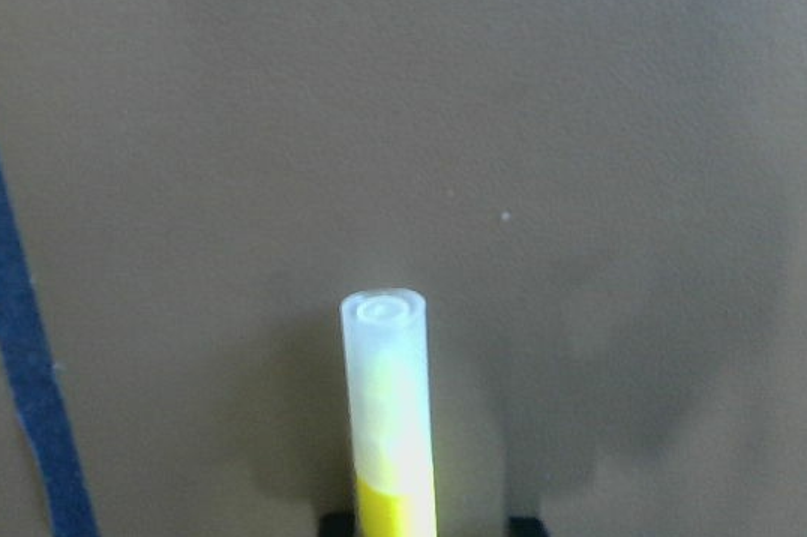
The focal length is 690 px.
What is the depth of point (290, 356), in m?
0.139
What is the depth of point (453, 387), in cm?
14.2
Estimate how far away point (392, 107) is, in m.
0.126
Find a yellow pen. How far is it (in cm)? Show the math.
Pixel: (383, 321)
Endpoints: (352, 418), (430, 414)
Apparent size = √((430 − 352)² + (418 − 414)²) = 78 px
Actual size ≈ 1.5 cm
Distance from the camera = focal length × actual size ÷ apparent size = 690 × 1.5 ÷ 78 = 13.3 cm
